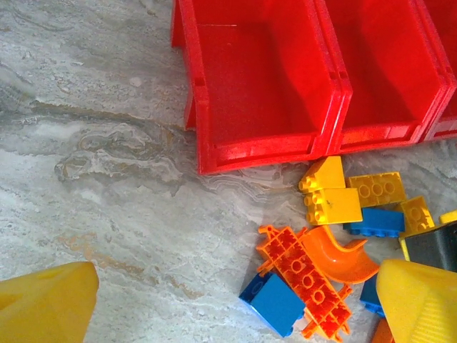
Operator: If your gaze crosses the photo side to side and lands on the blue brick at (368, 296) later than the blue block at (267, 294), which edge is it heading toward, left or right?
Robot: Right
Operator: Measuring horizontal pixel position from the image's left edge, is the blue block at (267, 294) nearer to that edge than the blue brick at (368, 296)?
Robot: Yes
